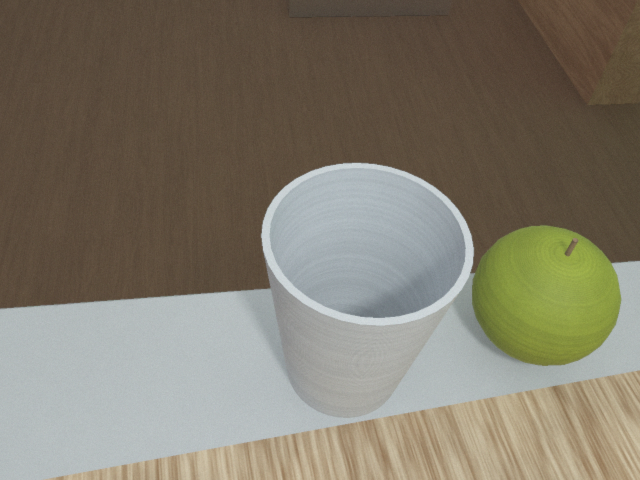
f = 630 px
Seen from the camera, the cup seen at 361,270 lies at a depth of 0.30 meters.
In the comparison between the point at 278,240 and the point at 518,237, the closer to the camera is the point at 278,240.
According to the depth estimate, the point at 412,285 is 0.29 meters from the camera.
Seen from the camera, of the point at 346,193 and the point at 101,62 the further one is the point at 101,62.
